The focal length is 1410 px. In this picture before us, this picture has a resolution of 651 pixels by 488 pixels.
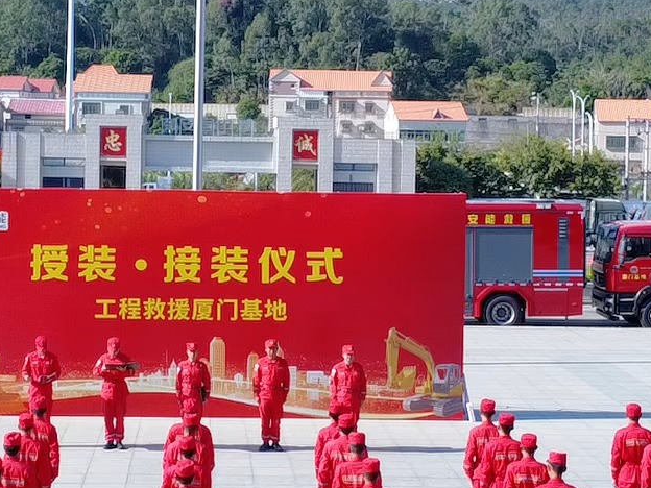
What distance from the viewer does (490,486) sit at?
10.8 meters

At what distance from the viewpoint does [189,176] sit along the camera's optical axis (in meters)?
47.6

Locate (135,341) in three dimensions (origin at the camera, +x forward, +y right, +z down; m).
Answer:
(16.00, -2.16, 1.11)

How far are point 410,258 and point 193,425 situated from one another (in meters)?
5.64

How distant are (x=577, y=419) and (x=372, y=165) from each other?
26731 mm

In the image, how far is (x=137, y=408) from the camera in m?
16.1

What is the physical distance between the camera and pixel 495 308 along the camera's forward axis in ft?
87.4

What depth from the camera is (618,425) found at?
16.8 meters

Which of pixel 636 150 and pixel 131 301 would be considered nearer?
pixel 131 301

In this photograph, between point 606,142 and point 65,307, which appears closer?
point 65,307

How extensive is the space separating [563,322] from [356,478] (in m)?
18.2

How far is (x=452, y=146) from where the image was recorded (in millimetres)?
59328

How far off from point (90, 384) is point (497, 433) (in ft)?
21.5

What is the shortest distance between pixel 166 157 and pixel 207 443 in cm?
3126

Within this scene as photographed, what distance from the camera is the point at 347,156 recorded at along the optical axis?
42904 millimetres

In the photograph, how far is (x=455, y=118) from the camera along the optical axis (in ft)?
234

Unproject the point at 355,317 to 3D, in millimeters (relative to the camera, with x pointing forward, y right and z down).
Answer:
(16239, 332, 835)

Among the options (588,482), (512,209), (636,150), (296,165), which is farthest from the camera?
(636,150)

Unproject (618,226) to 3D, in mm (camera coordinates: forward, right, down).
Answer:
(27020, 5506, -340)

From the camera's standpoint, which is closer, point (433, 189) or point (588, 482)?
point (588, 482)

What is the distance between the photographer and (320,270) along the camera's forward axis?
1615 cm

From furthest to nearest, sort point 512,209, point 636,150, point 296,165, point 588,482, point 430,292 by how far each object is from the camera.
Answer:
point 636,150, point 296,165, point 512,209, point 430,292, point 588,482

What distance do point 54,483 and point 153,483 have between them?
92 cm
